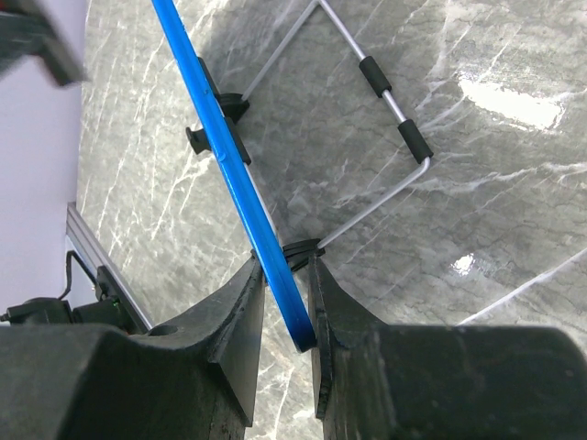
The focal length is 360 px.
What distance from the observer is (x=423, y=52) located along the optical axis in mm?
214

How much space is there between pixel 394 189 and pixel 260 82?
0.518 feet

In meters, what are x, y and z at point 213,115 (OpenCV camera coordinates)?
(-0.025, -0.029, 0.102)

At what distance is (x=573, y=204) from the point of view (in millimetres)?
172

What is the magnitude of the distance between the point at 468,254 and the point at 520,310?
3.9cm

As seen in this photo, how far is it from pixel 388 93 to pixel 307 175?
8.8 centimetres

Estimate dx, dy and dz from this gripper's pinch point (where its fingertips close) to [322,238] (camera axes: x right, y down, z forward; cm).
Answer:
(2.2, -0.3, 13.3)

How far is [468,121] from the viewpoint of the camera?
0.659 ft

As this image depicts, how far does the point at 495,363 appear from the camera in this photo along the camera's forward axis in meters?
0.032

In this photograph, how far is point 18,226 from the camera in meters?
0.683

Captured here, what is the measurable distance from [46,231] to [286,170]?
0.663 metres

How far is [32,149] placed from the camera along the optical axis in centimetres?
63.1

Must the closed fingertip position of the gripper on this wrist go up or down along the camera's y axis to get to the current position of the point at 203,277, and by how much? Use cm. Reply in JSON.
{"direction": "down", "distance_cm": 4.8}

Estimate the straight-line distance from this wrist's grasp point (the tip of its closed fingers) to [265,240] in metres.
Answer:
0.048

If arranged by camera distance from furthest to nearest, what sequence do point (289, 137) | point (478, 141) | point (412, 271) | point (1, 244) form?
point (1, 244)
point (289, 137)
point (412, 271)
point (478, 141)

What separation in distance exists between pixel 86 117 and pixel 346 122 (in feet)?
1.777

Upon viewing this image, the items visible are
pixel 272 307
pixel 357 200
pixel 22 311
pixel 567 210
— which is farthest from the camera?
pixel 22 311

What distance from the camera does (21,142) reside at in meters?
0.615

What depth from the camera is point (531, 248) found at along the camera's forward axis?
18.6 centimetres

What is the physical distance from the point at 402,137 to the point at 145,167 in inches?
14.48

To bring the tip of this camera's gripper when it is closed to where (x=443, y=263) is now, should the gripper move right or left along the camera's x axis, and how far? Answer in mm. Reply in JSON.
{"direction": "right", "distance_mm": 92}

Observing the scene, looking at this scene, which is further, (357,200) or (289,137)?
(289,137)

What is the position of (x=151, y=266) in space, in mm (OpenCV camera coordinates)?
(-206, 66, 496)

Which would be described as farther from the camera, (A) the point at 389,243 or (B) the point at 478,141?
(A) the point at 389,243

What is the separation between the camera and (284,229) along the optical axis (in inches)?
12.14

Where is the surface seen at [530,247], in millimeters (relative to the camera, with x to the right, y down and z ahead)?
(120, 15, 187)

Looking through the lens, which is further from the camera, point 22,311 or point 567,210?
point 22,311
